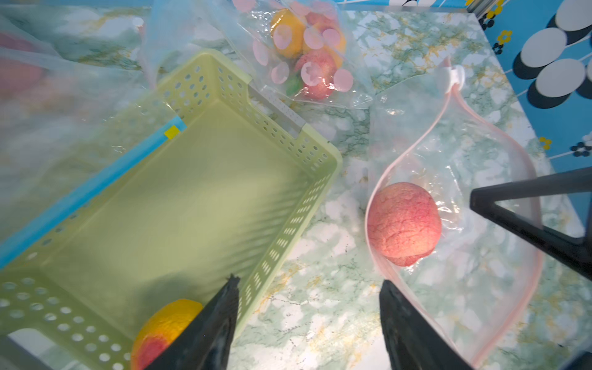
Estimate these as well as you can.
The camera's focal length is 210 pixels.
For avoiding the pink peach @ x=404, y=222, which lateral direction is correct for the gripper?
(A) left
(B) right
A
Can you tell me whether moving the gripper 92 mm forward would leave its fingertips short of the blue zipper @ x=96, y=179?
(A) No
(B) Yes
B
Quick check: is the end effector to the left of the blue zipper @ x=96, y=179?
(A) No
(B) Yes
A
